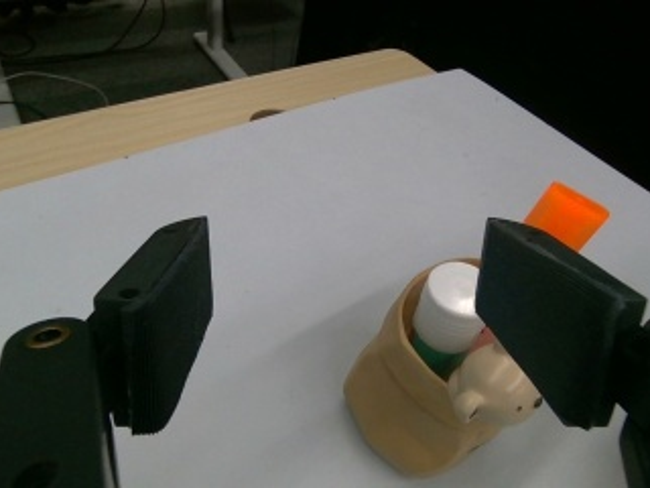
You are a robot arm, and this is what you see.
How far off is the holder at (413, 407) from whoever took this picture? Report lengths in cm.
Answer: Looks like 18.0 cm.
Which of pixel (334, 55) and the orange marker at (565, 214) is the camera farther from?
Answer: pixel (334, 55)
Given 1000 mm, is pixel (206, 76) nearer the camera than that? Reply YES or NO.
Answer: NO.
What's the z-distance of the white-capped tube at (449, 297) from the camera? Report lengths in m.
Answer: Maybe 0.158 m.
